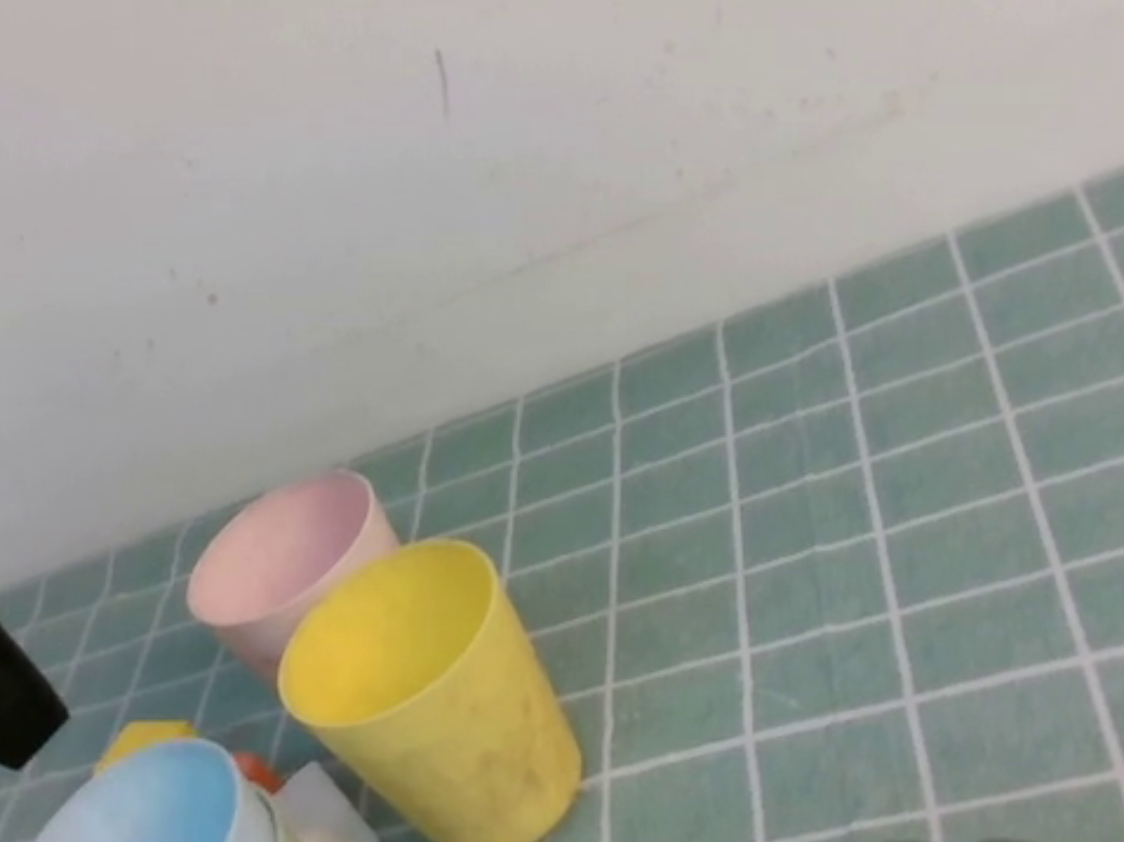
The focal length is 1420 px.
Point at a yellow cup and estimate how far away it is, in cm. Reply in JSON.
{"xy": [471, 718], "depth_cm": 43.3}
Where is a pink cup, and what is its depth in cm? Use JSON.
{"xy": [309, 535], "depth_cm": 56.7}
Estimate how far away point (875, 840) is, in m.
0.417
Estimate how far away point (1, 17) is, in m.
0.608
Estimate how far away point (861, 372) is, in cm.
58.0
